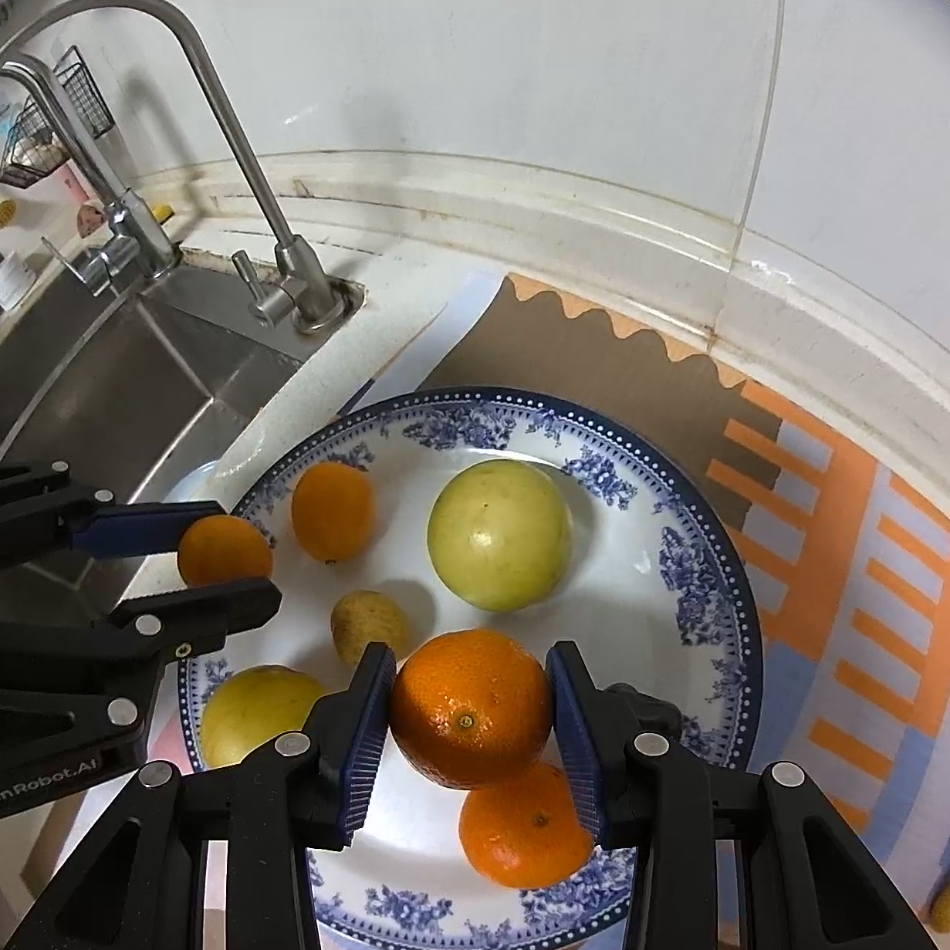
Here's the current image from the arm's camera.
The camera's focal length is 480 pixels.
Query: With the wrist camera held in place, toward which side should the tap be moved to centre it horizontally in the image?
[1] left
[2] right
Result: 2
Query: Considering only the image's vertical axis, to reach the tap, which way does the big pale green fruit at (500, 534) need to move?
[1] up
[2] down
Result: 1
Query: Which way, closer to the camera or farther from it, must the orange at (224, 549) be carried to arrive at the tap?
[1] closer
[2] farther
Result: 2
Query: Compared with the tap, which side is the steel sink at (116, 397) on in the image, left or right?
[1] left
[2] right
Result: 1
